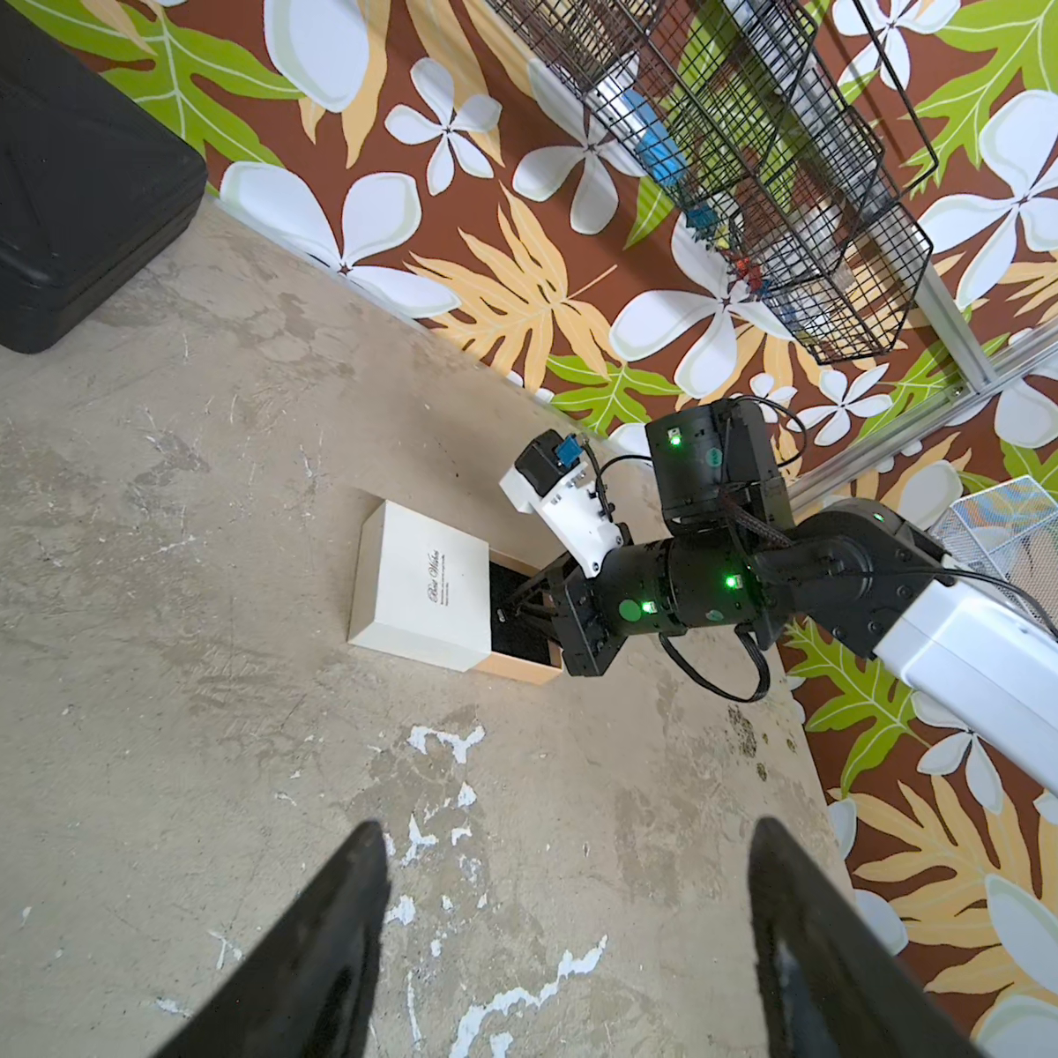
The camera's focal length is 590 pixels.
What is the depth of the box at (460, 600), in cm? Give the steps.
Real size ≈ 9.5 cm
Edges: (444, 666), (477, 538)
Size in the image = √((477 − 444)² + (666 − 538)²) = 132 px
Depth = focal length × real size ÷ size in the image = 590 × 9.5 ÷ 132 = 42.5 cm
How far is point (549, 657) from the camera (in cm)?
48.7
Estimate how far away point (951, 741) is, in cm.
72.4
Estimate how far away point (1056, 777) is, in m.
0.270
